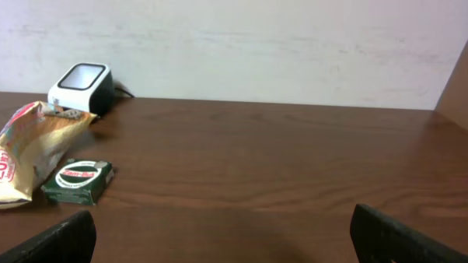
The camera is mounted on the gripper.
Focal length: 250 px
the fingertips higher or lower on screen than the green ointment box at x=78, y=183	lower
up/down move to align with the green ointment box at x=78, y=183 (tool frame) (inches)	4.4 down
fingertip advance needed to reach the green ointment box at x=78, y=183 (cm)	19.1
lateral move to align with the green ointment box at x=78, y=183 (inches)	6.9 to the left
